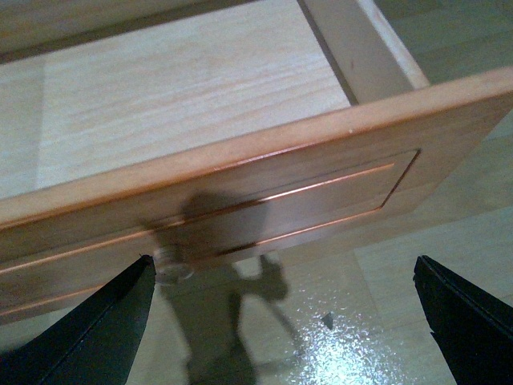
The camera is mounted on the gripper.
Are the gripper fingertips closer than 2.5 centimetres to the drawer at (307, 150)?
no
